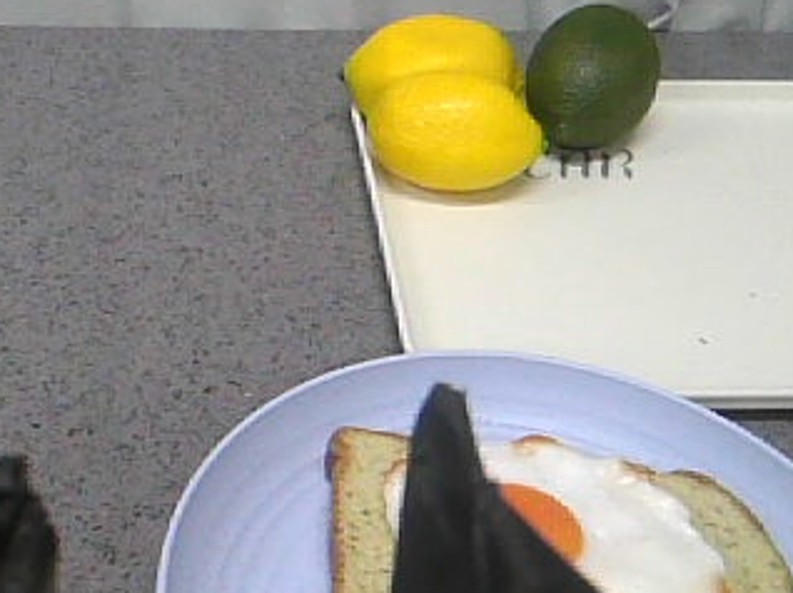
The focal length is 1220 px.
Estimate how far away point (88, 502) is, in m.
0.43
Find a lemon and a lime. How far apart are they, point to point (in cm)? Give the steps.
Lemon: pixel (457, 133), depth ≈ 57.1 cm
Lime: pixel (597, 58), depth ≈ 60.6 cm
Gap in the image plane ≈ 8.5 cm
Depth gap = 60.6 - 57.1 = 3.5 cm
Distance = sqrt(gap in the image plane^2 + depth gap^2) = sqrt(8.5^2 + 3.5^2) = 9.2 cm
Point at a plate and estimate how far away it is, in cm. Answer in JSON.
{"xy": [240, 581], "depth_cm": 38.7}
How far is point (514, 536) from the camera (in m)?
0.10
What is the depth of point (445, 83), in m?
0.58
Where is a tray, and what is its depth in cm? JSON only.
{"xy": [784, 245], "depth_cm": 57.2}
